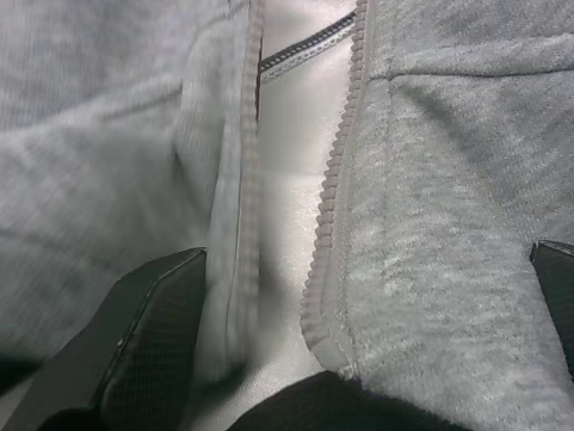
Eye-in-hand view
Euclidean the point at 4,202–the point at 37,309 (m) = 0.016
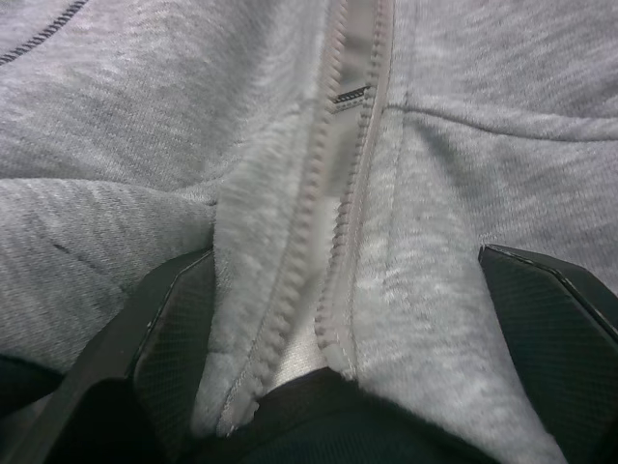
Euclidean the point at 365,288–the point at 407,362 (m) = 0.018
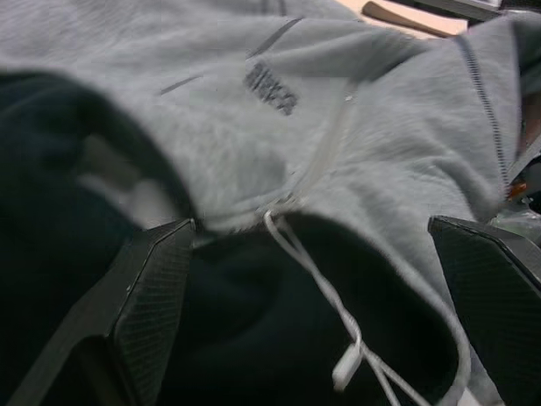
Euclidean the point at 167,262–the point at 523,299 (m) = 0.075
